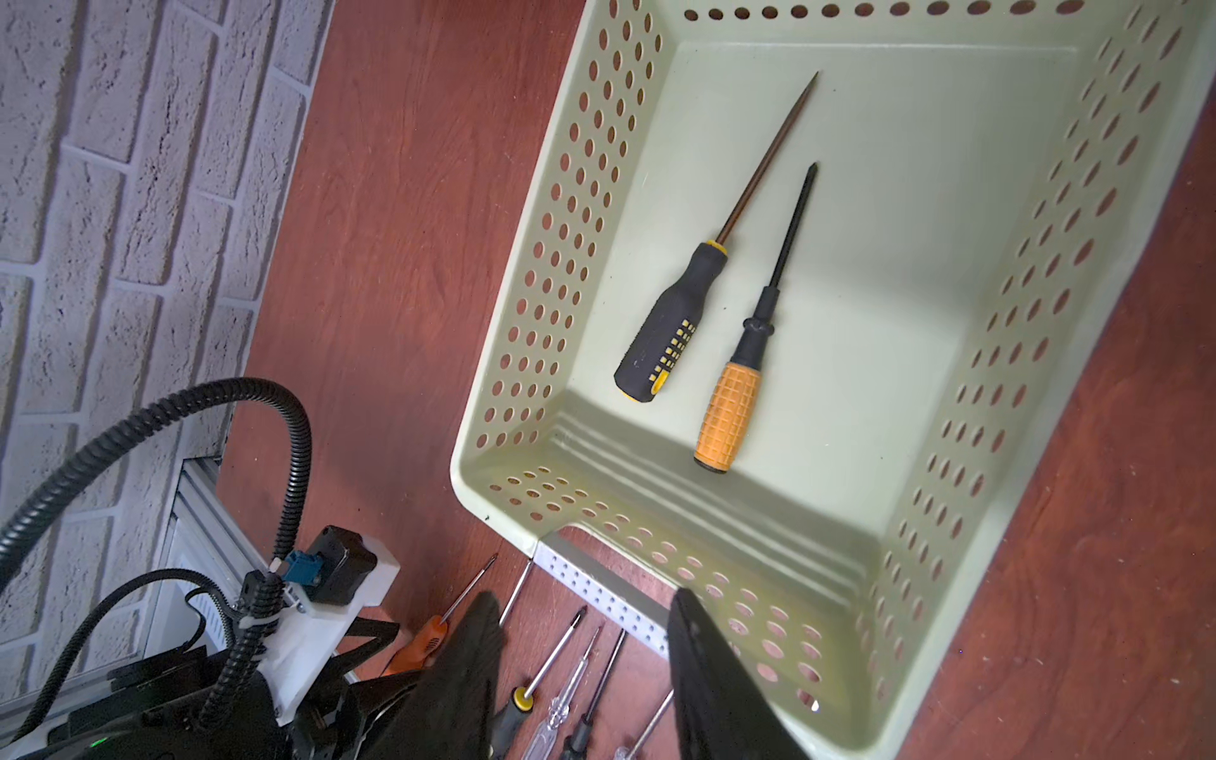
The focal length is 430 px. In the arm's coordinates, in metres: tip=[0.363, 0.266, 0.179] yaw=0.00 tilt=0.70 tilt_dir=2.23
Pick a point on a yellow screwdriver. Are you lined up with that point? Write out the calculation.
Yellow screwdriver: pixel (727, 413)
Going straight down, the gripper lands at: (730, 492)
Offset right in the image: about 0.003 m
Offset up in the image: about 0.042 m
Image right, in the arm's axes = (cos(yaw), sin(yaw)) = (cos(0.00), sin(0.00)) = (1.000, 0.000)
Image up, in the arm's axes = (-sin(yaw), cos(yaw)) = (0.000, 1.000)
Move = offset right * image right + offset up * image up = 0.003 * (1.000, 0.000) + 0.042 * (0.000, 1.000) = (0.003, 0.042) m
Target = tip + move = (0.363, 0.266) + (0.003, 0.042) = (0.366, 0.308) m
Length of the move = sqrt(0.003^2 + 0.042^2) = 0.042 m
Lined up (within 0.02 m)? 0.042 >= 0.02, so no
